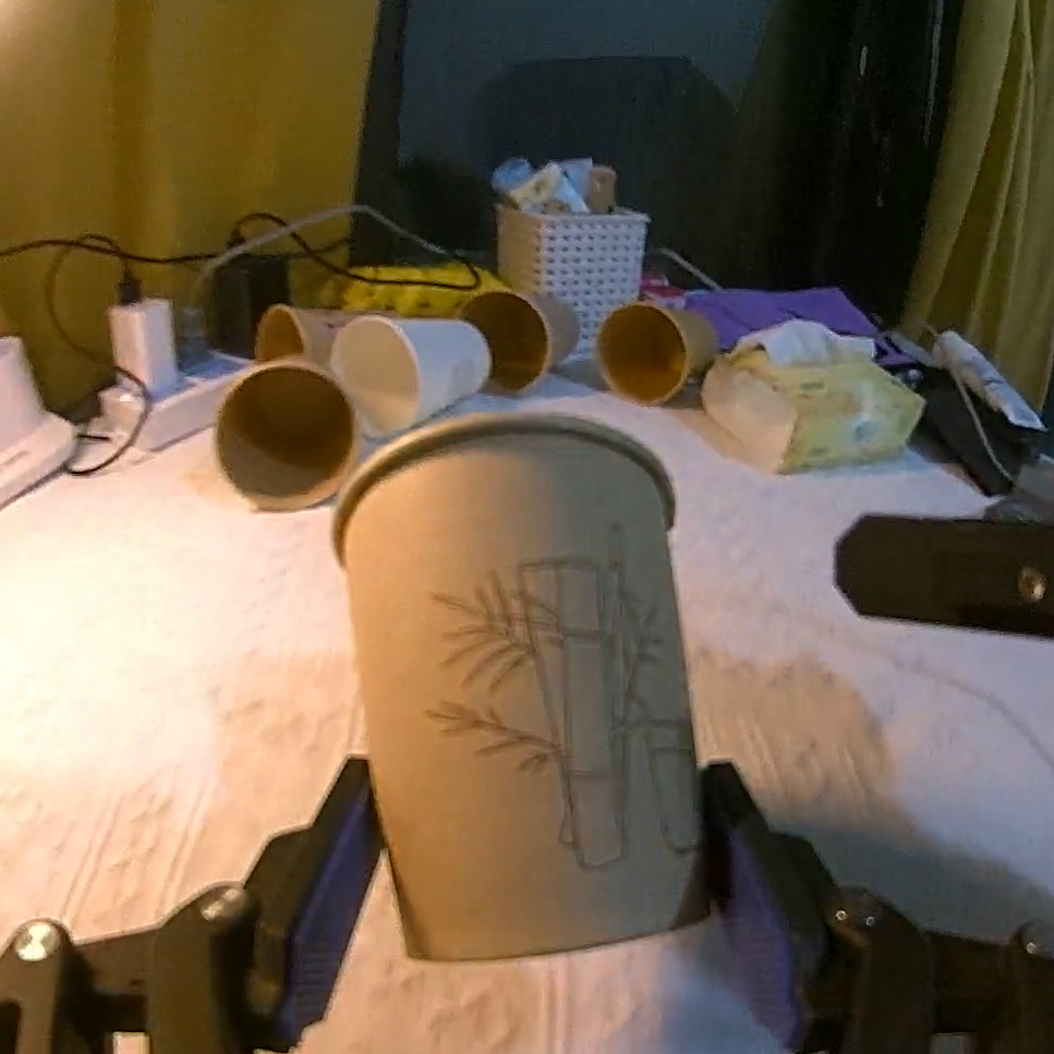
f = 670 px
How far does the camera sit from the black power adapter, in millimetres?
368 mm

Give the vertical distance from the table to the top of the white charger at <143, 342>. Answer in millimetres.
78 mm

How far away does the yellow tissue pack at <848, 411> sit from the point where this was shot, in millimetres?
347 mm

